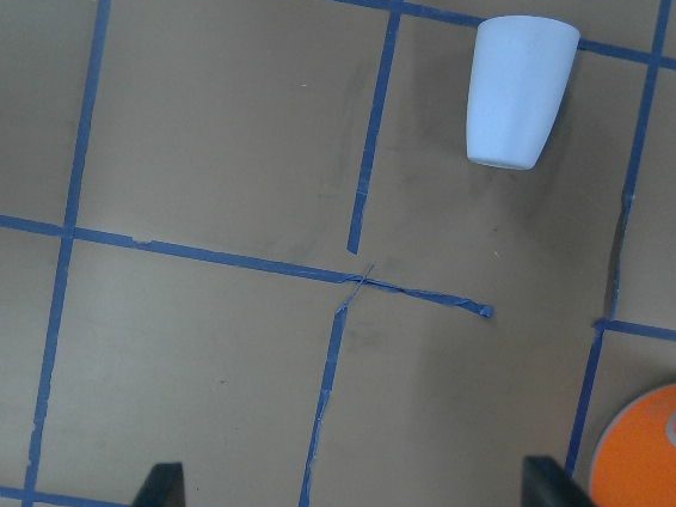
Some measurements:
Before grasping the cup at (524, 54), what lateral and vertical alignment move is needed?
Right: 15.1 centimetres, up: 19.6 centimetres.
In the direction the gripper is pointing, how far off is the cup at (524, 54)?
Around 28.7 centimetres.
